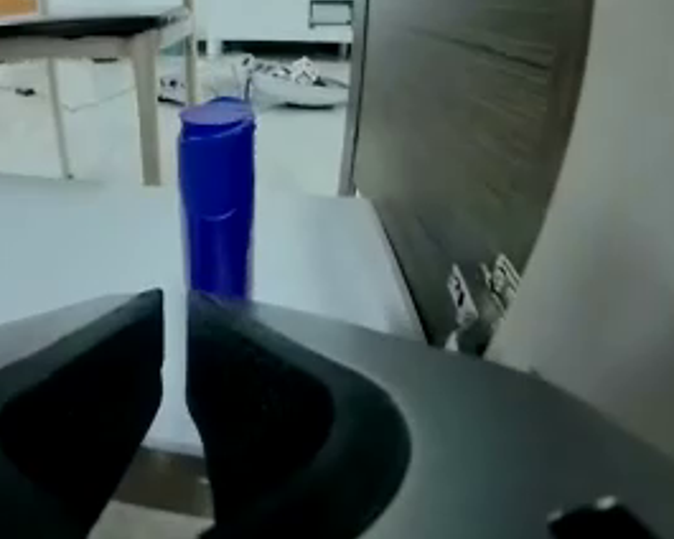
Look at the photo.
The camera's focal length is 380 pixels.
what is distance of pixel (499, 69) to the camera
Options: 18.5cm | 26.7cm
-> 18.5cm
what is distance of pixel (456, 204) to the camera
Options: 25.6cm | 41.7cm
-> 25.6cm
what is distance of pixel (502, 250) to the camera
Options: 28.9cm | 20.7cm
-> 20.7cm
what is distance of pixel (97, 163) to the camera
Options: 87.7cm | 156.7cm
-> 87.7cm
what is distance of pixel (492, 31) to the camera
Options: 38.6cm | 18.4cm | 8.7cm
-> 18.4cm
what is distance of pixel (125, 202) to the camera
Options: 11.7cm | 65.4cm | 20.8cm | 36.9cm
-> 36.9cm
